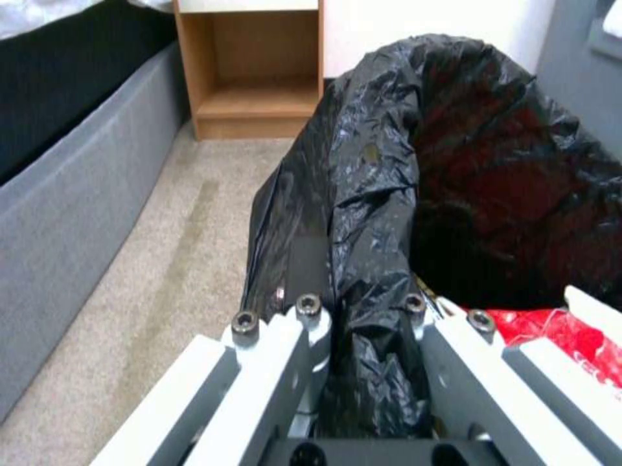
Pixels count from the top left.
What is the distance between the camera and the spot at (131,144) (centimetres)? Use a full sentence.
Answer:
The spot at (131,144) is at a depth of 70.8 centimetres.
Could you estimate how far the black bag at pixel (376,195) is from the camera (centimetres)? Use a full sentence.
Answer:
From where the picture was taken, the black bag at pixel (376,195) is about 10.9 centimetres away.
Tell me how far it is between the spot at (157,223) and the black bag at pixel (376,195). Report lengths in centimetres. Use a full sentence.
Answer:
The distance of the spot at (157,223) from the black bag at pixel (376,195) is about 71.5 centimetres.
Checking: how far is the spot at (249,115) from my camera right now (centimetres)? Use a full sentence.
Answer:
The spot at (249,115) sits 96.8 centimetres from the camera.
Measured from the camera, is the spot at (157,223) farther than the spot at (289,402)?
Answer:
yes
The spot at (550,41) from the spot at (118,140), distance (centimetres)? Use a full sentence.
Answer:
The distance separating the spot at (550,41) and the spot at (118,140) is roughly 137.0 centimetres.
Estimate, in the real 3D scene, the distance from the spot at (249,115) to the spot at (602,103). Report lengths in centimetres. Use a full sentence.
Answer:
The Euclidean distance from the spot at (249,115) to the spot at (602,103) measures 102.5 centimetres.
